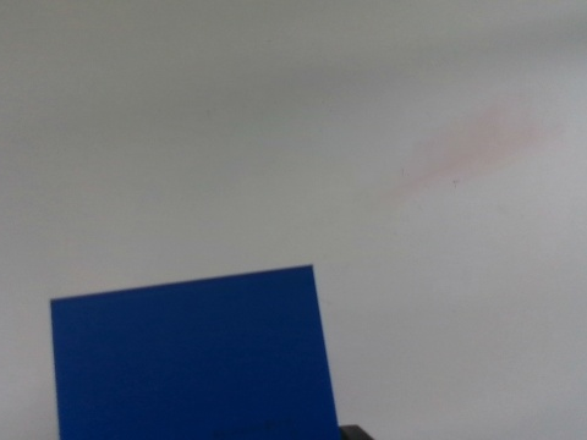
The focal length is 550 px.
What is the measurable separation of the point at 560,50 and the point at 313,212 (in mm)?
152

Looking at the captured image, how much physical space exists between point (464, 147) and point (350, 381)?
0.438ft

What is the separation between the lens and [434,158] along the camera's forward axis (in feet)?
0.94

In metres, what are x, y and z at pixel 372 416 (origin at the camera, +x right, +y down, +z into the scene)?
(0.040, 0.099, 0.280)

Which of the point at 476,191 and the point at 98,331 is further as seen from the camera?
the point at 476,191

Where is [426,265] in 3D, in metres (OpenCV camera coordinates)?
(0.068, 0.023, 0.284)

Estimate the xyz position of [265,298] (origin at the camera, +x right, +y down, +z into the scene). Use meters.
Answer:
(-0.005, 0.014, 0.099)

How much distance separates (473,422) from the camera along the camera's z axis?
0.28 meters

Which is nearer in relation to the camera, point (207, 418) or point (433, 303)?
point (207, 418)

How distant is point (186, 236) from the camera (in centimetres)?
28.8

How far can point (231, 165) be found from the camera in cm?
28.9

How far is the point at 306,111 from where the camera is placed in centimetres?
29.0

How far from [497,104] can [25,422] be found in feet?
0.96

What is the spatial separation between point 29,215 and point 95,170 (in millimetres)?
42

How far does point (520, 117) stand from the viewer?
28.7cm

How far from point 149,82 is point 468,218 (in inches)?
7.13

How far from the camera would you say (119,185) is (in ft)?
0.95

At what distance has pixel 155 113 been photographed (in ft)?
0.96

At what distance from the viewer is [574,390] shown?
10.95 inches

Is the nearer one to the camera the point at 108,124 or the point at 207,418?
the point at 207,418

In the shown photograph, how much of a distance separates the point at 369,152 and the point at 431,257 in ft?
0.20
